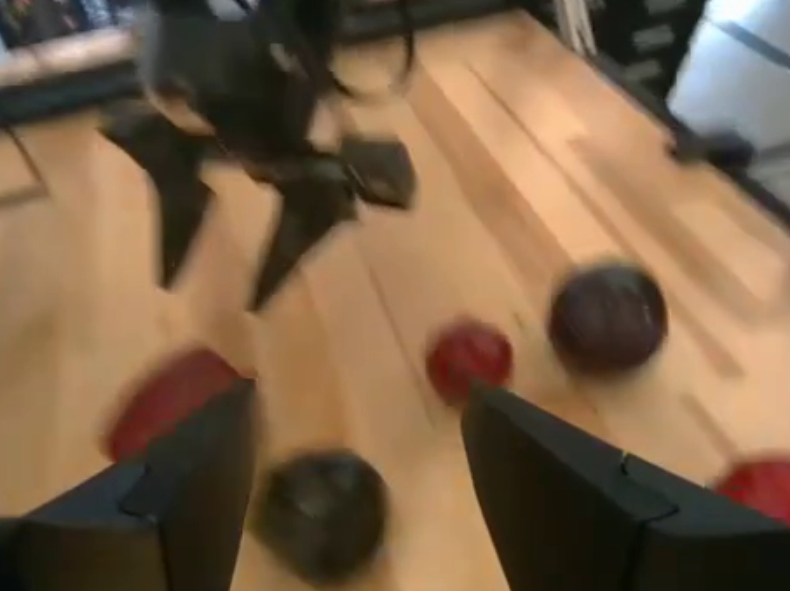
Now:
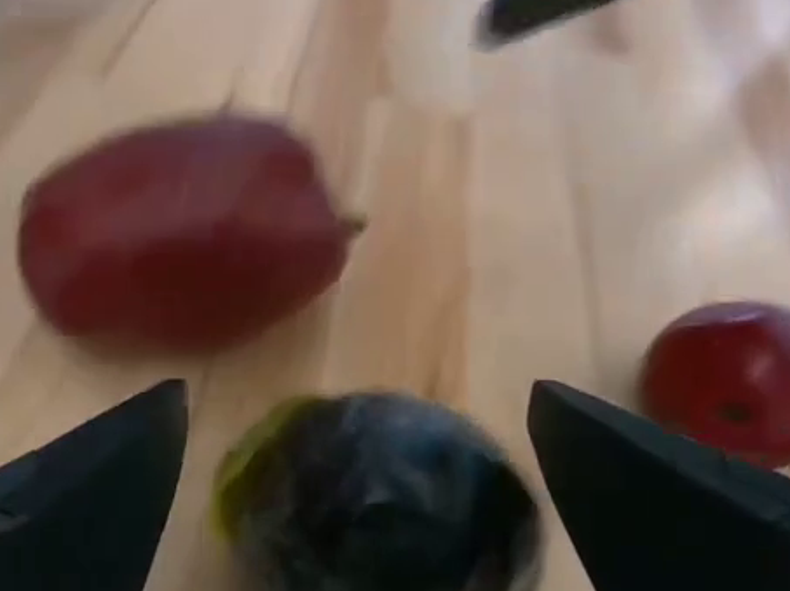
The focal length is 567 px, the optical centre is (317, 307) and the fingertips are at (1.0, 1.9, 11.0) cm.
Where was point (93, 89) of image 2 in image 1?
[86, 361]
